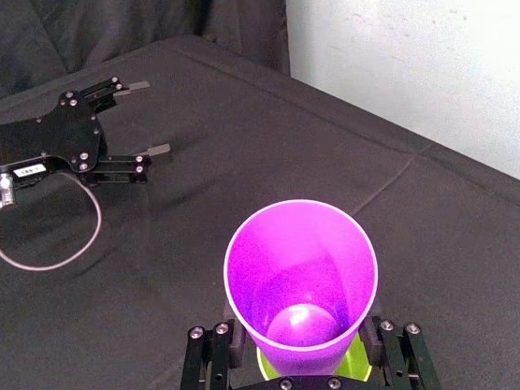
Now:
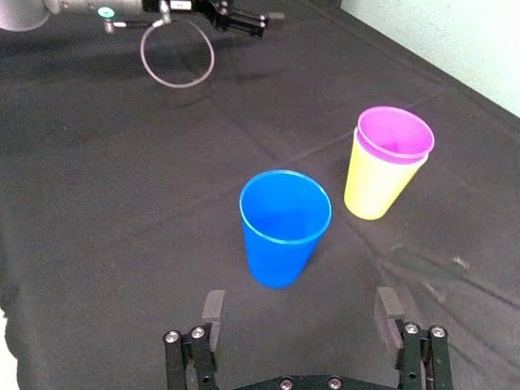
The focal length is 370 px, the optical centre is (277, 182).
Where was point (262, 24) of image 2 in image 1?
[138, 169]
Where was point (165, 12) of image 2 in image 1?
[5, 189]
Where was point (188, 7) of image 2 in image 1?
[41, 169]
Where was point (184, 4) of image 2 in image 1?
[34, 168]
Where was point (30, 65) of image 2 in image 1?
out of view
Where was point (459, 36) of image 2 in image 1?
[428, 65]
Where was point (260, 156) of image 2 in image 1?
[171, 338]
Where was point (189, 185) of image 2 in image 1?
out of view
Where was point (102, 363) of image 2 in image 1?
out of view
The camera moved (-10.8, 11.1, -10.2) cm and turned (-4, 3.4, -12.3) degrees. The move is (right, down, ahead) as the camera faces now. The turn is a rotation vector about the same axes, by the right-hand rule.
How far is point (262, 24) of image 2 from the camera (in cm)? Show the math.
Match in image 1: (138, 169)
Lens distortion: small
With the camera's turn undone = (138, 169) rotated by (4, -3.4, 12.3) degrees = (120, 110)
Disparity in x = 120 - 262 = -142 px
Pixels from centre = 120 - 277 = -157 px
Depth = (focal length * move right - pixels from centre * move ahead) / disparity = (370 * (-10.8) - (-157) * (-10.2)) / (-142) = (-3996 - 1601.4) / (-142) = -5597.4 / (-142) = 39.4 cm
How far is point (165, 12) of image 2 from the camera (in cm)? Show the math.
Match in image 1: (5, 189)
Lens distortion: small
With the camera's turn undone = (5, 189) rotated by (4, -3.4, 12.3) degrees = (-24, 99)
Disparity in x = -24 - 165 = -189 px
Pixels from centre = -24 - 277 = -301 px
Depth = (focal length * move right - pixels from centre * move ahead) / disparity = (370 * (-10.8) - (-301) * (-10.2)) / (-189) = (-3996 - 3070.2) / (-189) = -7066.2 / (-189) = 37.4 cm
